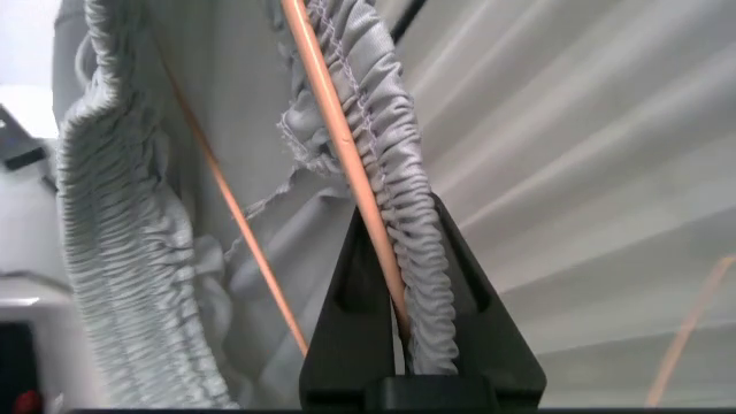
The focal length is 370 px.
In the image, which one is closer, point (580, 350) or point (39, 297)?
point (39, 297)

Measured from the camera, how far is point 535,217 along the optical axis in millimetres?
1123

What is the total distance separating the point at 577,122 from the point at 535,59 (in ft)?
0.764

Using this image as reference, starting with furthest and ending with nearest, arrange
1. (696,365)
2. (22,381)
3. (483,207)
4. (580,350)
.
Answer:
1. (483,207)
2. (580,350)
3. (696,365)
4. (22,381)

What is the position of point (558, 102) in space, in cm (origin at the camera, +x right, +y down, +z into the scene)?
(54.9, -29.9, 104.3)

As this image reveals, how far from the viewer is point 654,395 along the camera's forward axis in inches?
33.75

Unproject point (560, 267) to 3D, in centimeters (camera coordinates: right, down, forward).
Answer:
(56.2, 16.8, 105.7)

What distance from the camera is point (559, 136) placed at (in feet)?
3.445

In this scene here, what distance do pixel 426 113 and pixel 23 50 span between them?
4.246ft

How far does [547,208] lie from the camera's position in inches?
42.84

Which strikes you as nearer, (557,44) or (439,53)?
(557,44)

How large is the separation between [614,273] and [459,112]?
69.7 centimetres

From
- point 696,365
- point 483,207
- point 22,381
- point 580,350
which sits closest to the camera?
point 22,381

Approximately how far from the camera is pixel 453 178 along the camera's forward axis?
1.416 meters

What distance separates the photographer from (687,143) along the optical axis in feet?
2.617

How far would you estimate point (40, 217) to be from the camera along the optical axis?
0.936 m

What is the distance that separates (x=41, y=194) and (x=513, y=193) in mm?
1333

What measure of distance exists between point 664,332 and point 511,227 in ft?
1.543

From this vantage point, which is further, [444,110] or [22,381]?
[444,110]

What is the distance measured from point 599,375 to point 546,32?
0.938 m

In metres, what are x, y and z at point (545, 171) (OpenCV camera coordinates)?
(0.533, -0.108, 1.086)

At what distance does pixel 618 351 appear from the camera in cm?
92.3

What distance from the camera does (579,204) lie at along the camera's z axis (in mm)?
1013
